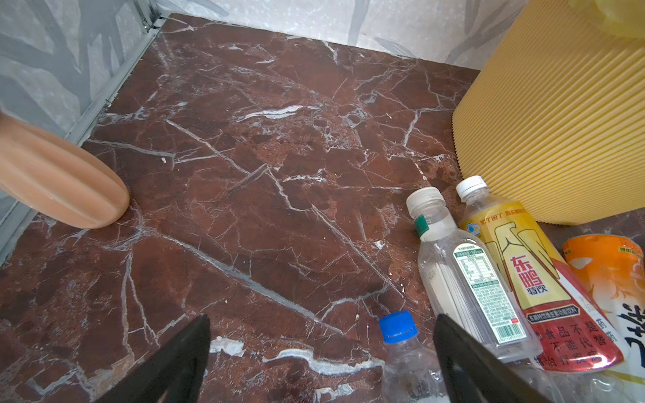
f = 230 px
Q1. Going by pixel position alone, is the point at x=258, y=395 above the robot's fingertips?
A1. no

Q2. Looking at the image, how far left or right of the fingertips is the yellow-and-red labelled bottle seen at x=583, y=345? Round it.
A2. 21 centimeters to the right

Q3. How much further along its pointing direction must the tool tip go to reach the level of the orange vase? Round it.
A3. 10 centimeters

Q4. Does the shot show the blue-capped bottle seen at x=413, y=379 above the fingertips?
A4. no

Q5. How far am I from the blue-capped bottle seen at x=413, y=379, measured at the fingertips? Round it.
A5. 13 centimeters

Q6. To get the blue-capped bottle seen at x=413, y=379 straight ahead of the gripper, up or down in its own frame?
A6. down

